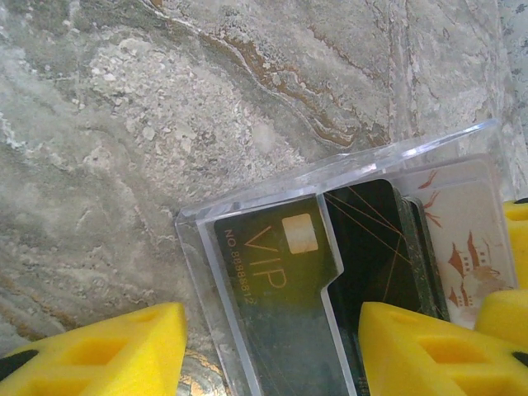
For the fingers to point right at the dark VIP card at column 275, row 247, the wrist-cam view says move up.
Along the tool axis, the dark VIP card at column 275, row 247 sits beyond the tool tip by 0.009 meters.
